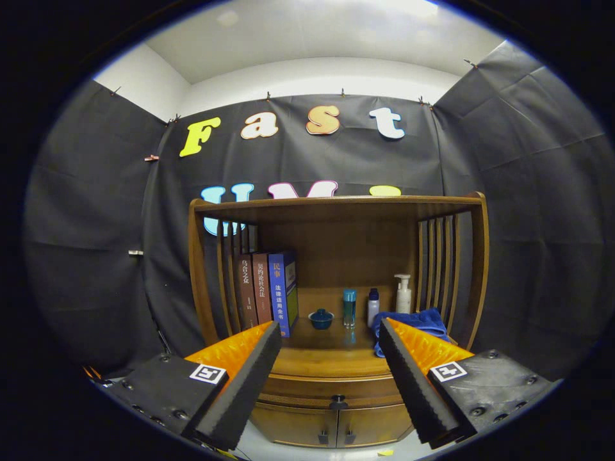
true distance the point at (165, 145) to the blue cloth located at (421, 322) - 1.983 m
how much farther the pump bottle located at (403, 293) is than the point at (448, 324) - 0.124 m
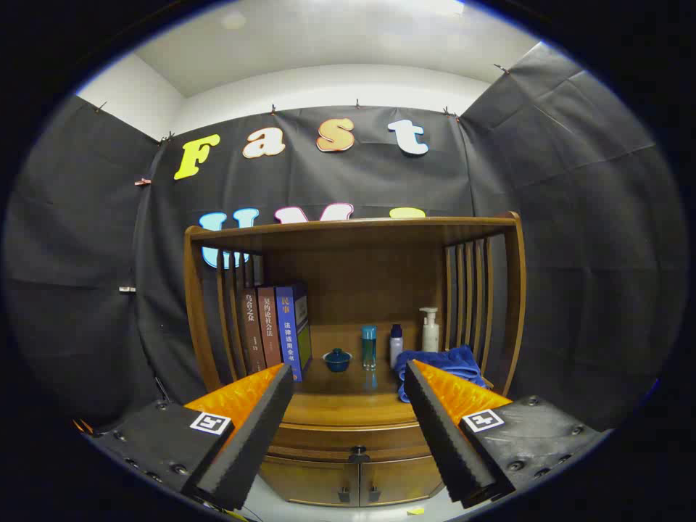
true distance the blue towel located at (441, 361) to the countertop located at (343, 409) - 0.237 m
how much farther the point at (344, 187) is than the countertop located at (343, 409) - 0.829 m
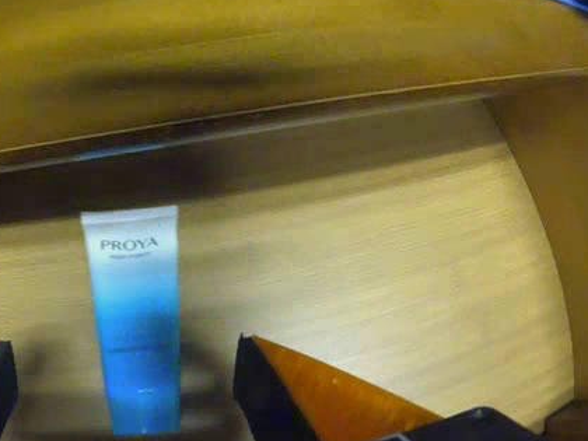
true distance the brown wooden countertop located at (87, 53) to the point at (413, 270) - 0.206 m
how much farther the point at (300, 189) is than the brown wooden countertop located at (87, 53) - 0.109 m
